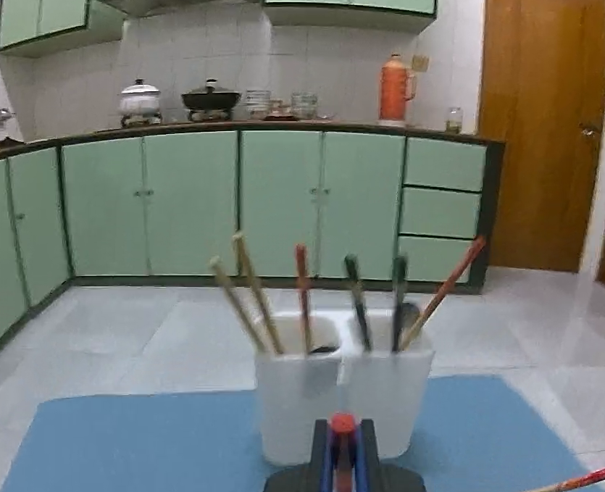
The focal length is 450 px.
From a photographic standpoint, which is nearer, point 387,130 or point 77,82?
point 387,130

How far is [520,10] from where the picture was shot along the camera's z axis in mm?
2150

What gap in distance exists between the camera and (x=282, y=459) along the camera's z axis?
1.180 feet

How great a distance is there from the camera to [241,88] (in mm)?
2365

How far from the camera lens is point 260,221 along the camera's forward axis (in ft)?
6.730

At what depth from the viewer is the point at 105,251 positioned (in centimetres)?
211.6

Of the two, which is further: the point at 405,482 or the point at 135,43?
the point at 135,43

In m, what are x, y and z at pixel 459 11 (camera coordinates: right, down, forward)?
(0.839, -1.383, 2.193)

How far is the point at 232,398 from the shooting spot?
1.511 feet

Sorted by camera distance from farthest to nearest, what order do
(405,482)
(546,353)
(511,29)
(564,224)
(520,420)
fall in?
(564,224) → (511,29) → (546,353) → (520,420) → (405,482)

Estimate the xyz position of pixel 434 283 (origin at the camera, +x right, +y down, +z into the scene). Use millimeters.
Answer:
(640, 174, 2096)

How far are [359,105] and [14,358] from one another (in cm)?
207.6

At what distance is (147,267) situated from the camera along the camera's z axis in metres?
2.137

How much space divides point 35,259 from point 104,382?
84.8 centimetres

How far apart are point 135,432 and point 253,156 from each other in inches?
65.88

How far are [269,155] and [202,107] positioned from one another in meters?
0.501

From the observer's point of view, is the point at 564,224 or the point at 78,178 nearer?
the point at 78,178

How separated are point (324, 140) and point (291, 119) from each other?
0.743ft

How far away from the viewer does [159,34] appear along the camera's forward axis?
2.289 meters

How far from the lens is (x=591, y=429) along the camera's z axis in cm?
107.5

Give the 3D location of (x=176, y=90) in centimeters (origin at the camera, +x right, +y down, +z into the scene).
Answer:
(-72.0, -90.3, 237.5)

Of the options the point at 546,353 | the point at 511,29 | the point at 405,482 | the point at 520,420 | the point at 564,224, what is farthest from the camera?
the point at 564,224

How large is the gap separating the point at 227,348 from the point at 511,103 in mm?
2060
